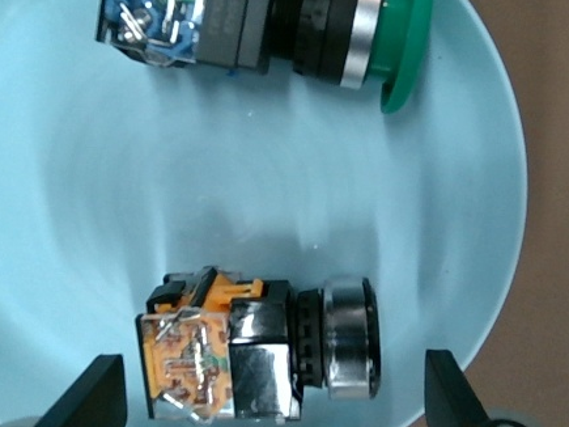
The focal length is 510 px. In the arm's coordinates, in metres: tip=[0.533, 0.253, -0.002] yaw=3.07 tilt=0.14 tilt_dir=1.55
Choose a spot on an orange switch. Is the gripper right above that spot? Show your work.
Orange switch: pixel (241, 356)
Where the gripper would land: (278, 362)
Offset right in the image ≈ -0.008 m
Offset up in the image ≈ 0.017 m
Image right, in the arm's axes = (cos(yaw), sin(yaw)) = (cos(3.07), sin(3.07)) = (-0.997, 0.072)
Image up, in the arm's axes = (-sin(yaw), cos(yaw)) = (-0.072, -0.997)
Move = offset right × image right + offset up × image up = -0.008 × (-0.997, 0.072) + 0.017 × (-0.072, -0.997) = (0.007, -0.018) m
New position = tip + move = (0.533, 0.253) + (0.007, -0.018) = (0.540, 0.235) m
Length of the move = √(0.007² + (-0.018)²) = 0.019 m
Lined up (within 0.02 m)? 0.019 < 0.02, so yes
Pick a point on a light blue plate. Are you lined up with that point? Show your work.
Light blue plate: pixel (4, 191)
Where the gripper would land: (278, 362)
Offset right in the image ≈ -0.083 m
Offset up in the image ≈ 0.058 m
Image right, in the arm's axes = (cos(yaw), sin(yaw)) = (cos(3.07), sin(3.07)) = (-0.997, 0.072)
Image up, in the arm's axes = (-sin(yaw), cos(yaw)) = (-0.072, -0.997)
Move = offset right × image right + offset up × image up = -0.083 × (-0.997, 0.072) + 0.058 × (-0.072, -0.997) = (0.079, -0.064) m
New position = tip + move = (0.533, 0.253) + (0.079, -0.064) = (0.612, 0.189) m
Length of the move = √(0.079² + (-0.064)²) = 0.102 m
Lined up (within 0.02 m)? 0.102 ≥ 0.02, so no
